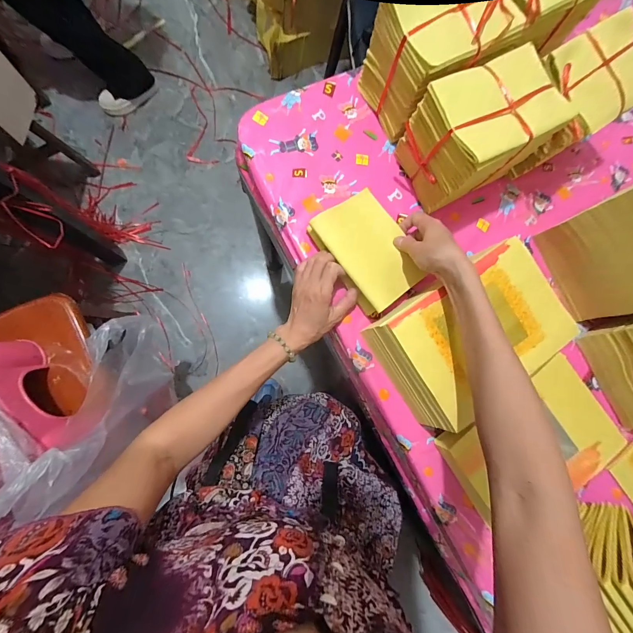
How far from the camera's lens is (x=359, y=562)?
0.336 metres

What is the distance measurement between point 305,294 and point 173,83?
133.0 cm

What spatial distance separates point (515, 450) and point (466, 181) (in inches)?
12.76

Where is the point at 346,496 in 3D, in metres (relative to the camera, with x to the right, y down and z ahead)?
(0.053, 0.318, 0.542)

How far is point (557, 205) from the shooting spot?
533 mm

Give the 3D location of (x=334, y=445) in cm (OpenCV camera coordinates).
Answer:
(3.5, 25.1, 59.6)

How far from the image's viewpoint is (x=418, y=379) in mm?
389

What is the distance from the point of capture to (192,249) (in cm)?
118.0

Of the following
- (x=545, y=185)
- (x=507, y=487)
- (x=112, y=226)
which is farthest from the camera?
(x=112, y=226)

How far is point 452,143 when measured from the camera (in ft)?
1.263

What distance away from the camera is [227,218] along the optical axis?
121.8cm

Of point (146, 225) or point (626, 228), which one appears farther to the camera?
point (146, 225)

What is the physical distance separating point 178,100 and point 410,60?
119.0 cm

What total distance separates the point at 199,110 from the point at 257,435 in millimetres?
1313

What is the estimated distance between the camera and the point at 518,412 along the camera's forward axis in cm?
28.6

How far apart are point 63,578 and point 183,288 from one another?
3.539 ft

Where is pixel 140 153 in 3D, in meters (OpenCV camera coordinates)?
(-0.687, -0.632, 1.186)

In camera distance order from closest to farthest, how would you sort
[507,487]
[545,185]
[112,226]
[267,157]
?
1. [507,487]
2. [267,157]
3. [545,185]
4. [112,226]

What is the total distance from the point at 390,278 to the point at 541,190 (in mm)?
351

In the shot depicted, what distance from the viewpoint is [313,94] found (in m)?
0.492

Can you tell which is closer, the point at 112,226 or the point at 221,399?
the point at 221,399

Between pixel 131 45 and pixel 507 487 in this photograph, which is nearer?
pixel 507 487

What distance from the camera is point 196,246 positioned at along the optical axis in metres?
1.187
